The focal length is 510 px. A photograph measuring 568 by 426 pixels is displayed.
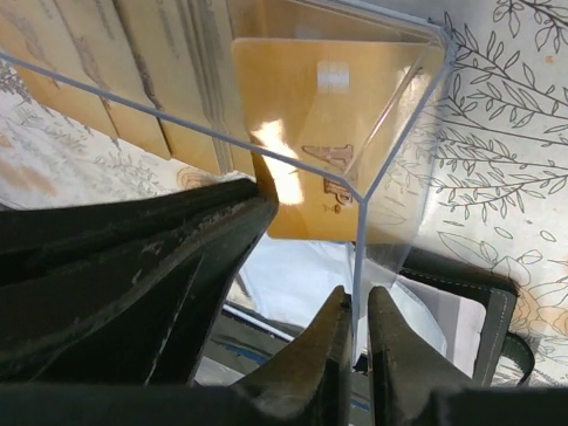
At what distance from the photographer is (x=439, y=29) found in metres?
0.130

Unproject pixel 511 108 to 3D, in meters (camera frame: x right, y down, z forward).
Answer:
(0.064, -0.030, 0.136)

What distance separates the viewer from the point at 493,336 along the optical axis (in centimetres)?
20.1

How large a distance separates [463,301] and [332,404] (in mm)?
117

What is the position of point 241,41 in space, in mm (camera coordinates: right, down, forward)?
(-12, -52, 158)

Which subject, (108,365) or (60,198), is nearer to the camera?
(108,365)

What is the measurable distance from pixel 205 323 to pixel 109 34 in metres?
0.104

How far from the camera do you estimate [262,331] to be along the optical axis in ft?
1.238

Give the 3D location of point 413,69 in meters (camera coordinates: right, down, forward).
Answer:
(0.036, -0.040, 0.138)

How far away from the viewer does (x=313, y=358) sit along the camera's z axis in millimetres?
90

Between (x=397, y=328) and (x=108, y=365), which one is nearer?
(x=397, y=328)

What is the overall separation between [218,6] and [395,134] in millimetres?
64

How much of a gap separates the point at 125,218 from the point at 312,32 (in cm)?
7.2

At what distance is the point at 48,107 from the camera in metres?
0.280

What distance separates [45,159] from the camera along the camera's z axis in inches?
13.64

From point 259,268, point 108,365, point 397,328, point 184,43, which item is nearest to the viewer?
point 397,328

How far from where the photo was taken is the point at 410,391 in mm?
70

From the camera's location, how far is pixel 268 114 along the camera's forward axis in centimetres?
17.1

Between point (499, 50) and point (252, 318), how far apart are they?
27.9 cm

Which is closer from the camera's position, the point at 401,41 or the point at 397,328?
the point at 397,328

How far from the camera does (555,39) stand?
115mm

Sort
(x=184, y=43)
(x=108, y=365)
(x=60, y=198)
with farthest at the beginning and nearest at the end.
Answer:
1. (x=60, y=198)
2. (x=184, y=43)
3. (x=108, y=365)

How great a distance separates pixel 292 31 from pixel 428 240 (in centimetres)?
9.8
